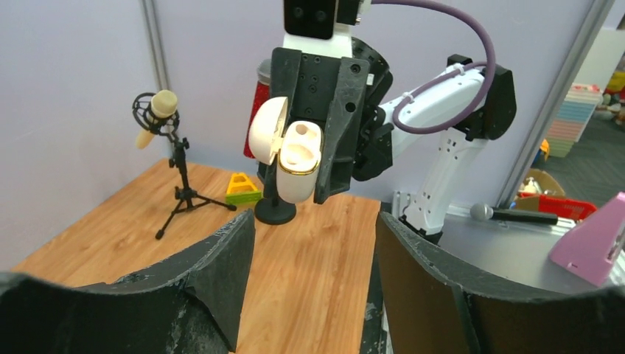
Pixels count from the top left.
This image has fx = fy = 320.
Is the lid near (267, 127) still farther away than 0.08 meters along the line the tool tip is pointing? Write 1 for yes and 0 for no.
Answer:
0
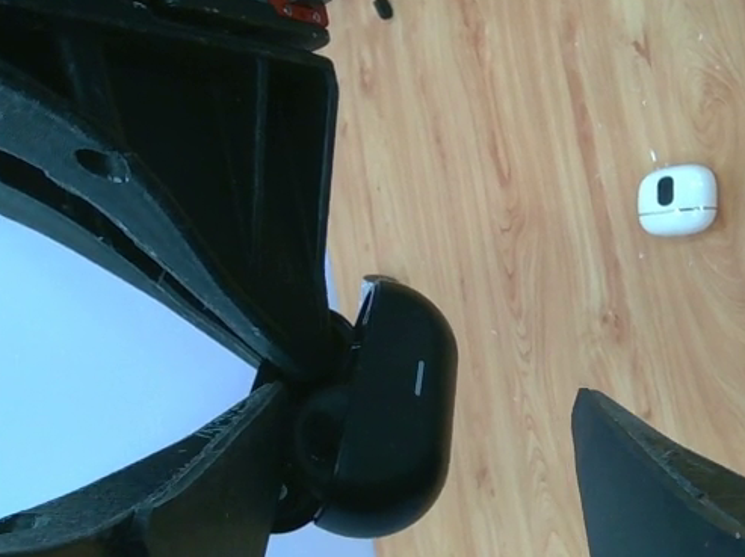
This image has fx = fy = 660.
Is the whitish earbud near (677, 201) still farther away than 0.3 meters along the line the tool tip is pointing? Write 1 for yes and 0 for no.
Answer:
0
